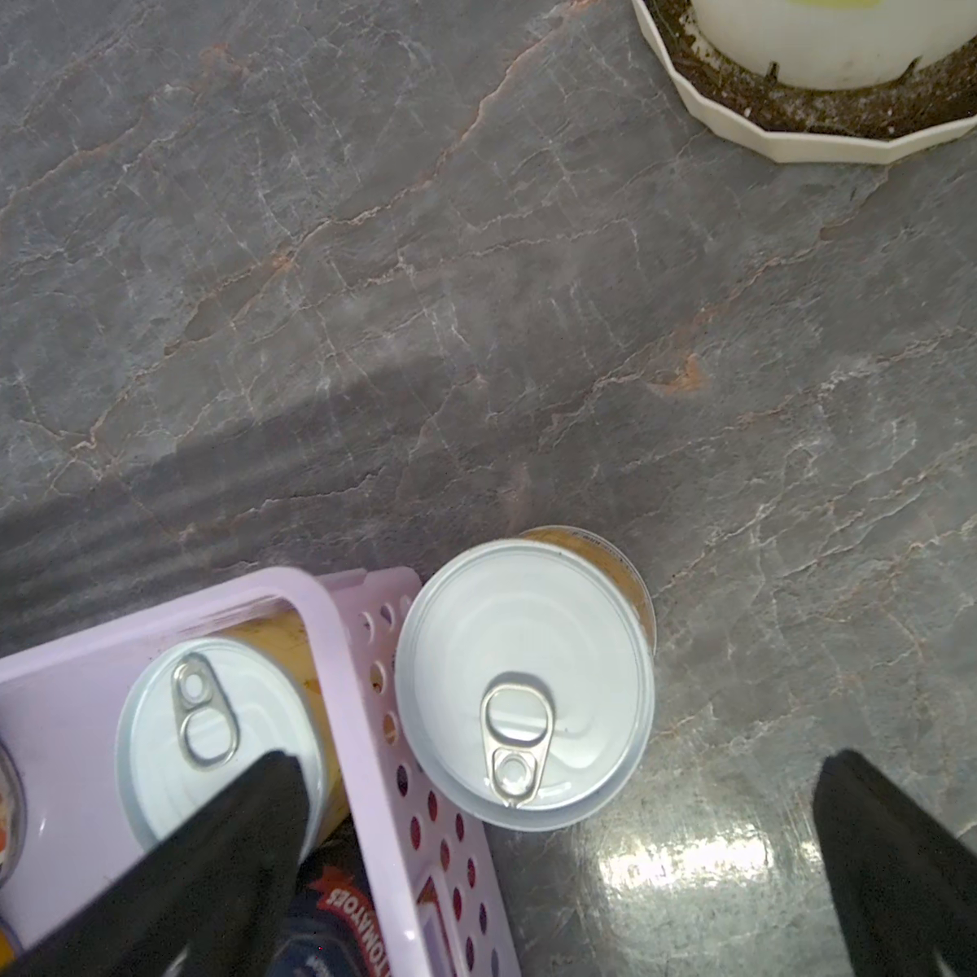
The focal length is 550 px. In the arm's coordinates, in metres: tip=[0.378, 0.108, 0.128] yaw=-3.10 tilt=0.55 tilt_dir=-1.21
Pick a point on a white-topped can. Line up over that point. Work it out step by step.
White-topped can: pixel (526, 642)
Where the gripper would land: (594, 687)
Error right in the image: about -0.019 m
Error up in the image: about 0.011 m
Image right, in the arm's axes = (cos(yaw), sin(yaw)) = (cos(-3.10), sin(-3.10)) = (-0.999, -0.042)
Image up, in the arm's axes = (-sin(yaw), cos(yaw)) = (0.042, -0.999)
Move = error right * image right + error up * image up = -0.019 * (-0.999, -0.042) + 0.011 * (0.042, -0.999) = (0.019, -0.010) m
New position = tip + move = (0.378, 0.108) + (0.019, -0.010) = (0.397, 0.098) m
Length of the move = sqrt(0.019^2 + (-0.010)^2) = 0.021 m
Lined up to begin with (within 0.02 m)? 0.021 >= 0.02, so no
